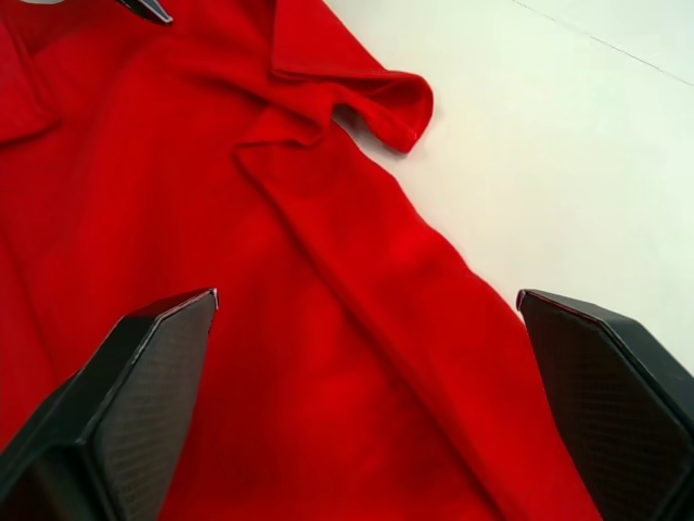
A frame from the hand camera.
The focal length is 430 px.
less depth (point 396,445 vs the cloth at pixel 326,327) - Point 396,445.
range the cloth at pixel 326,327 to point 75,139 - 15cm.
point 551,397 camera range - 9cm.
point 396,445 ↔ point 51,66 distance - 25cm.
